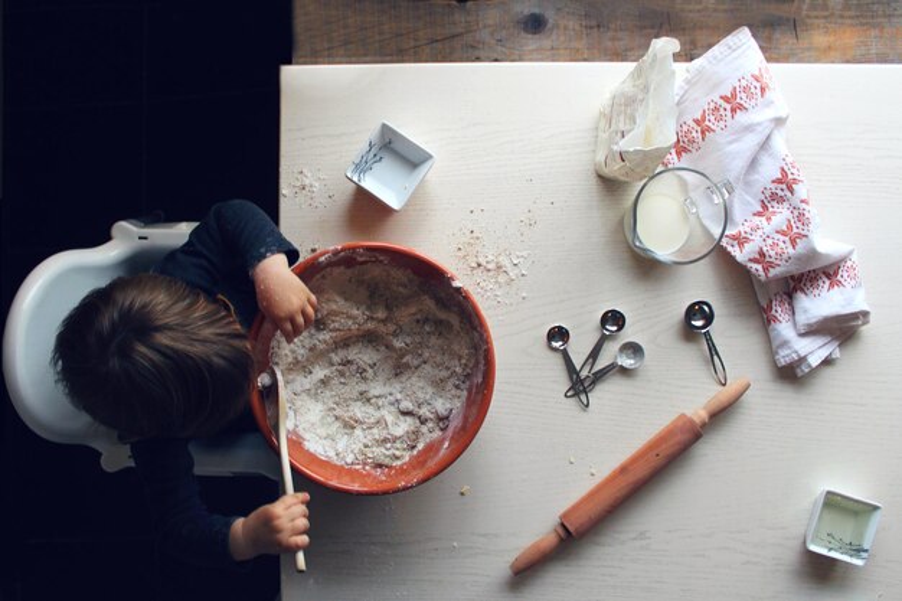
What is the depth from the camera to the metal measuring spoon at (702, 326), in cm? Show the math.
Edges: (701, 300), (718, 384)
Physical size across the line of sight ≈ 11.9 cm
Size in the image = √((718 − 701)² + (384 − 300)²) = 86 px
Focal length ≈ 730 px
Depth = focal length × physical size ÷ size in the image = 730 × 11.9 ÷ 86 = 101.0 cm
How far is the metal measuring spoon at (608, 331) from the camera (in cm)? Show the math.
Edges: (622, 312), (578, 371)
Physical size across the line of sight ≈ 10.1 cm
Size in the image = √((622 − 578)² + (371 − 312)²) = 74 px
Depth = focal length × physical size ÷ size in the image = 730 × 10.1 ÷ 74 = 99.6 cm
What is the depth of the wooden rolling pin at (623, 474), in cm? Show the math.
Edges: (511, 574), (745, 379)
Physical size across the line of sight ≈ 41.2 cm
Size in the image = √((745 − 511)² + (574 − 379)²) = 305 px
Depth = focal length × physical size ÷ size in the image = 730 × 41.2 ÷ 305 = 98.6 cm
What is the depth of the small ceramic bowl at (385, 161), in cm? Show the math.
Edges: (411, 139), (372, 196)
Physical size across the line of sight ≈ 9.4 cm
Size in the image = √((411 − 372)² + (196 − 139)²) = 69 px
Depth = focal length × physical size ÷ size in the image = 730 × 9.4 ÷ 69 = 99.4 cm
